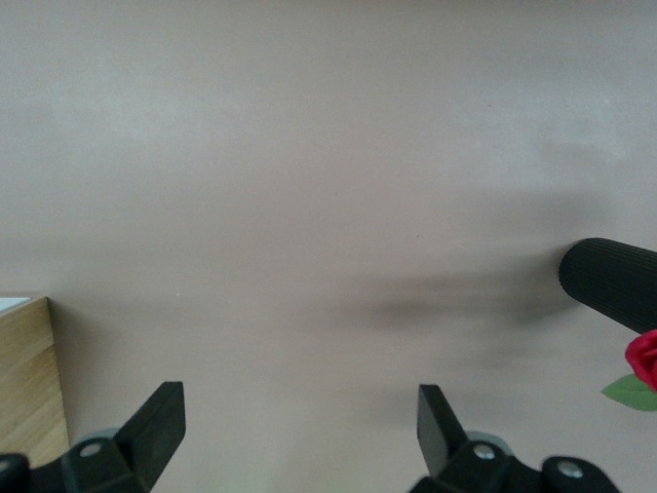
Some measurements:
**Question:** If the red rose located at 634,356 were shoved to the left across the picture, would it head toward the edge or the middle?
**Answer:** the middle

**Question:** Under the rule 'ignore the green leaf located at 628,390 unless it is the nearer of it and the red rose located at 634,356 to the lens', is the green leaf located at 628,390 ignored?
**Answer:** yes

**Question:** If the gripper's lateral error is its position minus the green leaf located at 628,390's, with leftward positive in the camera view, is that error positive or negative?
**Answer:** positive

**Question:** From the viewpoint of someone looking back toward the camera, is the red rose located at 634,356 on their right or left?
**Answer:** left

